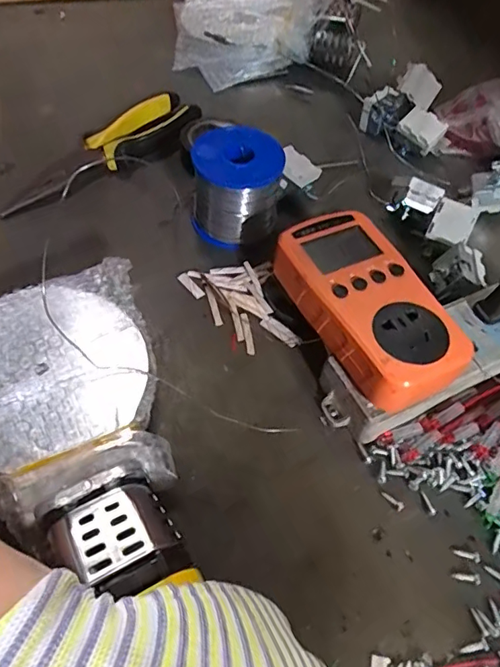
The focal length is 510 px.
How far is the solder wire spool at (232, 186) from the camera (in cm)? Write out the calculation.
Edge pixels: (237, 125), (237, 247)
Real size ≈ 9.2 cm
Size in pixels = 247 − 125 = 122 px
Distance from the camera = focal length × real size ÷ size in pixels = 510 × 9.2 ÷ 122 = 38.5 cm
